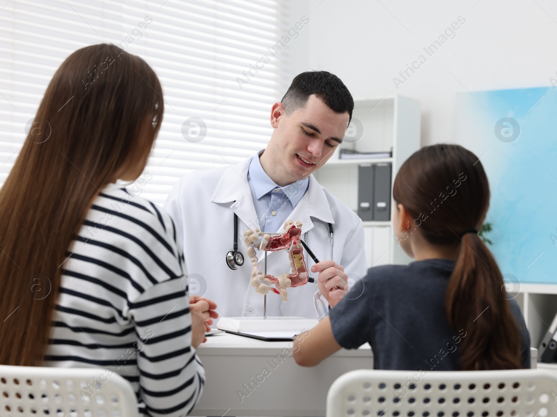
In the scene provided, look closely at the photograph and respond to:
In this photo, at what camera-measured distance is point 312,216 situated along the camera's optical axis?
207 centimetres

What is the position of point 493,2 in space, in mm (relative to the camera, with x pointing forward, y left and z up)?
(3757, -1432, 1372)

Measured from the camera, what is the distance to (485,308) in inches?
42.9

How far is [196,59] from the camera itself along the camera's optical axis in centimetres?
364

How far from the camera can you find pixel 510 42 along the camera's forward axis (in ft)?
12.2

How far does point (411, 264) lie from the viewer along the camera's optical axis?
1.16 metres

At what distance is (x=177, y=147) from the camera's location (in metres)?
3.53

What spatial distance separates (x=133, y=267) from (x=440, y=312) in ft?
1.92

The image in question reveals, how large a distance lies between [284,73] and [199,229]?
2481 millimetres

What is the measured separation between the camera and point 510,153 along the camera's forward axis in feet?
11.9

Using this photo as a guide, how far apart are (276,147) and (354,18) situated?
2534 millimetres

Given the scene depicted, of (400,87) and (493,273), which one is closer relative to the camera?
(493,273)

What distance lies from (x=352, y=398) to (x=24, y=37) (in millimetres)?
2595

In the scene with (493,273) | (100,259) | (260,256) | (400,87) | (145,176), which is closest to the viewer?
(100,259)

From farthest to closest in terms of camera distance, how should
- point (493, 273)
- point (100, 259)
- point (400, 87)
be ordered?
point (400, 87)
point (493, 273)
point (100, 259)

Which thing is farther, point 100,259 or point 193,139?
point 193,139

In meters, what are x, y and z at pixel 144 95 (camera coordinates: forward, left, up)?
(1.08, 0.26, 0.22)

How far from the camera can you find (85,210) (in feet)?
3.24

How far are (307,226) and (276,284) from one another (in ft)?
1.63

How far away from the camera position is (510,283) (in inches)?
133

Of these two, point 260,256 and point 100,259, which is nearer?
point 100,259

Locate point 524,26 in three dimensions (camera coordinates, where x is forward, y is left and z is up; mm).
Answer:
(3675, -1598, 1186)

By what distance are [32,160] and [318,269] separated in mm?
800
